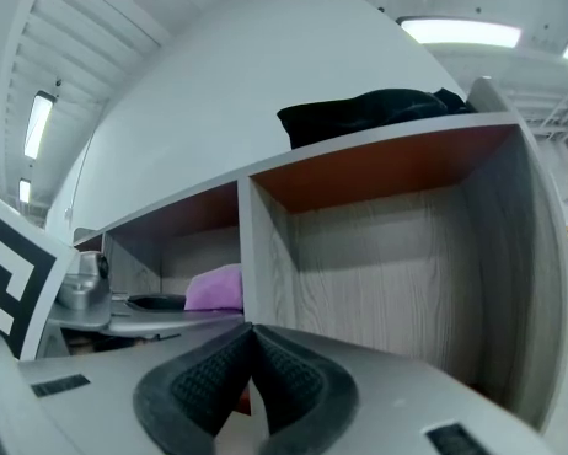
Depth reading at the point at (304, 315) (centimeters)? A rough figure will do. 24
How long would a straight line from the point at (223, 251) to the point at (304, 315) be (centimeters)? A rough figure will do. 17
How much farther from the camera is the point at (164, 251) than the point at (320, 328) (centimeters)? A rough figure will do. 13
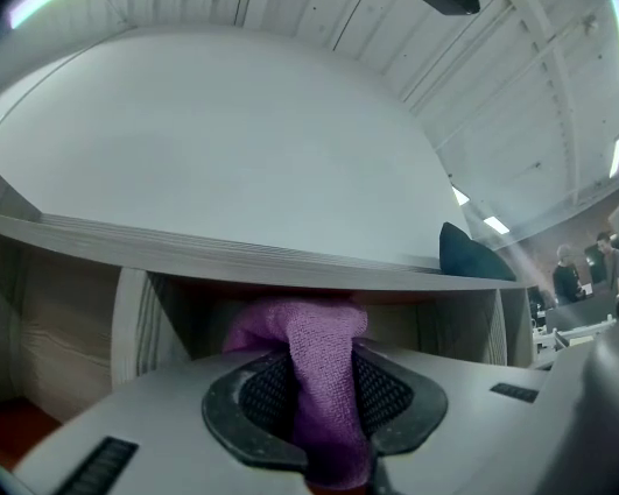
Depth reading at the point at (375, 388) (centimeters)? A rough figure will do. 7
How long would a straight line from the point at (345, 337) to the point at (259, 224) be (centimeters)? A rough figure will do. 18
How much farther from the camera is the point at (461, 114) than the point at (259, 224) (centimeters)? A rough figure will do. 93
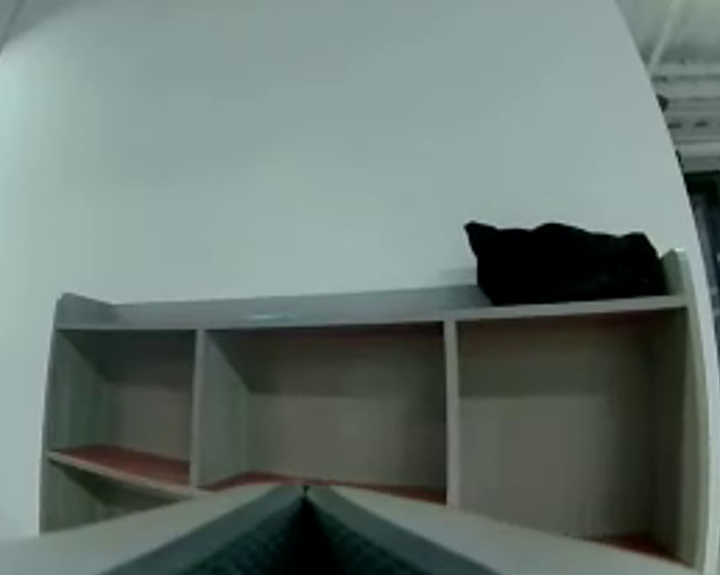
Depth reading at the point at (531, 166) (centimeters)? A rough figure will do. 61
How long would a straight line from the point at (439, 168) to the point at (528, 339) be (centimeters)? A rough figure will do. 29
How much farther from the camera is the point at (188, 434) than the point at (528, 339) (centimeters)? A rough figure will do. 9
